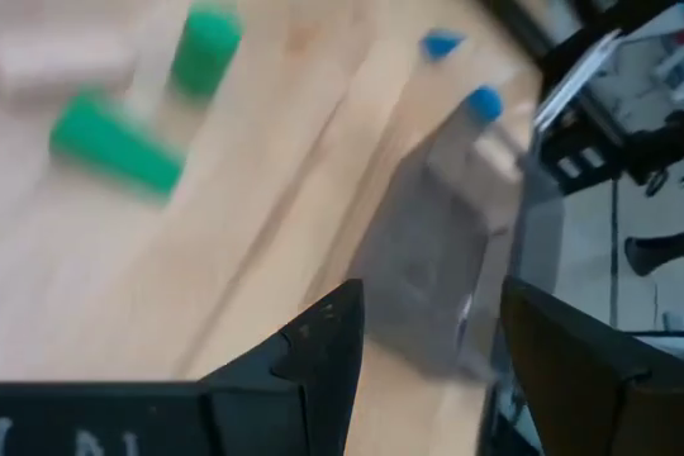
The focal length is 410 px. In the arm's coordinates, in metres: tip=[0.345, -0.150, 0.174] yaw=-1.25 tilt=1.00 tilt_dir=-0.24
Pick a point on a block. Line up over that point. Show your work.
Block: pixel (43, 62)
Where the gripper would land: (218, 369)
Offset right in the picture ≈ -0.120 m
Offset up in the picture ≈ 0.142 m
Picture right, in the arm's axes = (cos(yaw), sin(yaw)) = (cos(-1.25), sin(-1.25)) = (0.315, -0.949)
Picture up, in the arm's axes = (-sin(yaw), cos(yaw)) = (0.949, 0.315)
Move = offset right × picture right + offset up × picture up = -0.120 × (0.315, -0.949) + 0.142 × (0.949, 0.315) = (0.097, 0.159) m
Target = tip + move = (0.345, -0.150) + (0.097, 0.159) = (0.442, 0.009) m
Length of the move = √(0.097² + 0.159²) = 0.186 m
Already lined up (within 0.02 m)? 0.186 ≥ 0.02, so no
